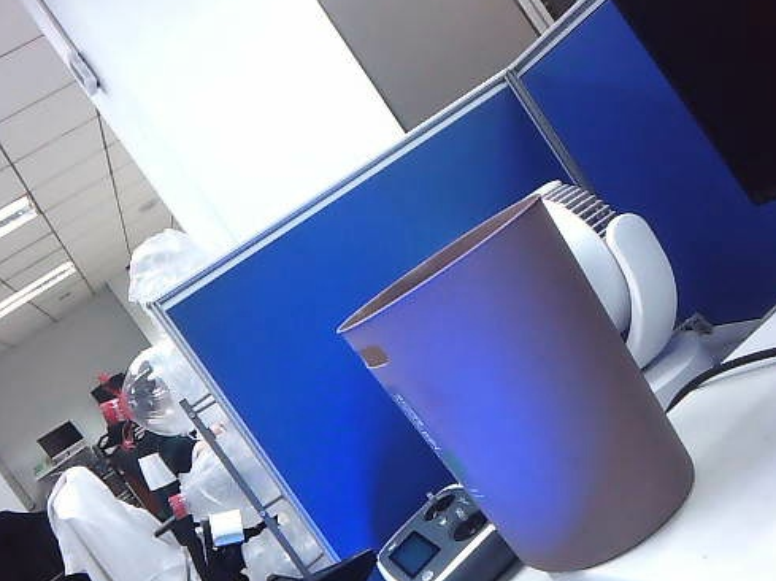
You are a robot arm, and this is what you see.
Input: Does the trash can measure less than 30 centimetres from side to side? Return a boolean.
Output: True
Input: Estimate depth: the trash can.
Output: 51.3 centimetres
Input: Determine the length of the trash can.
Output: 29.8 centimetres
